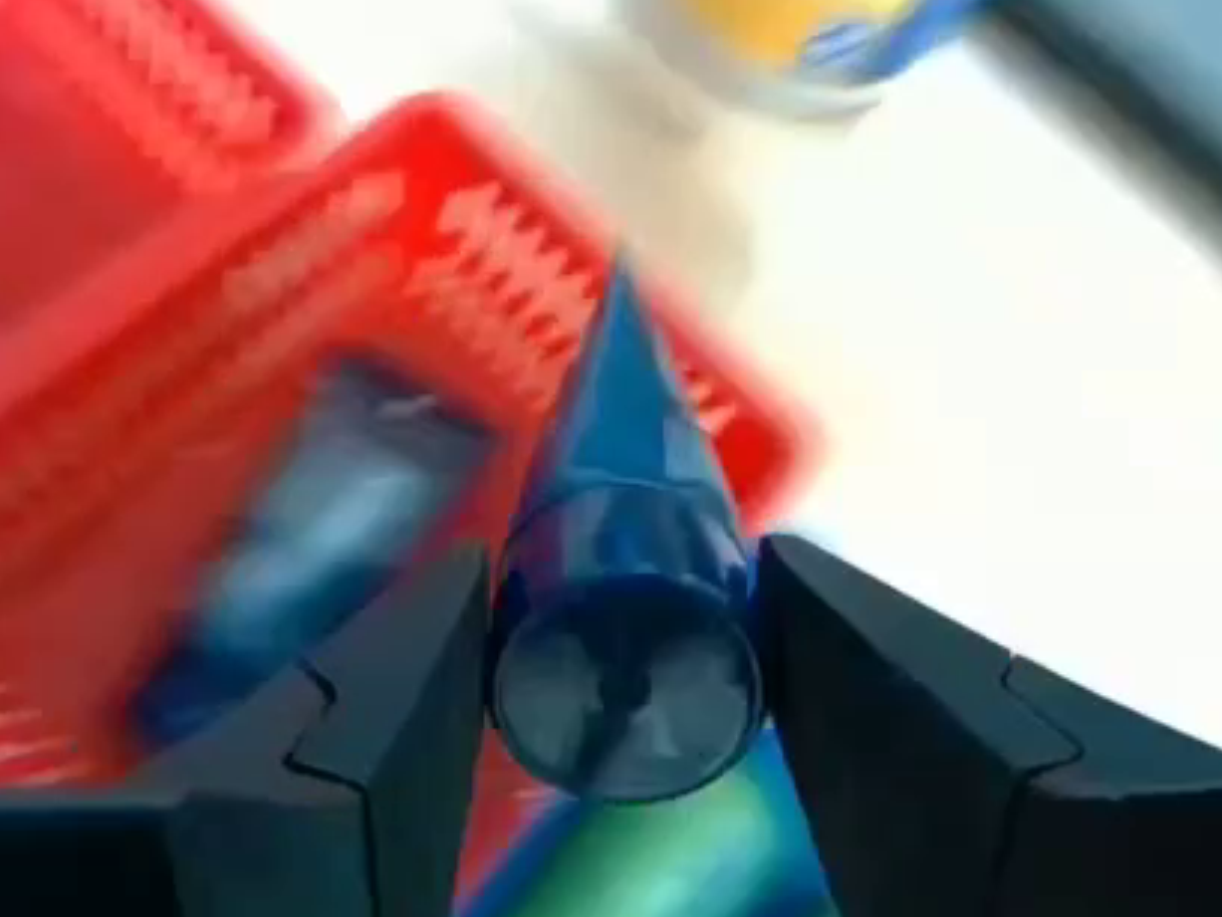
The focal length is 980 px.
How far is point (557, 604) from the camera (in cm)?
9.0
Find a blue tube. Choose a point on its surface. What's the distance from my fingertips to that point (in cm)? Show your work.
Where the fingertips would meet: pixel (643, 591), depth ≈ 10.9 cm
Blue tube: pixel (625, 670), depth ≈ 9.1 cm
Ahead = object depth − fingertip depth = 9.1 − 10.9 = -1.8 cm
Right of the fingertips ≈ -0.3 cm
Down from the fingertips ≈ 0.4 cm
Total distance = √(ahead² + right² + down²) = √((-1.8)² + (-0.3)² + 0.4²) = 1.9 cm
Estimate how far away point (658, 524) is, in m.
0.096
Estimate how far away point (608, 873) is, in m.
0.189
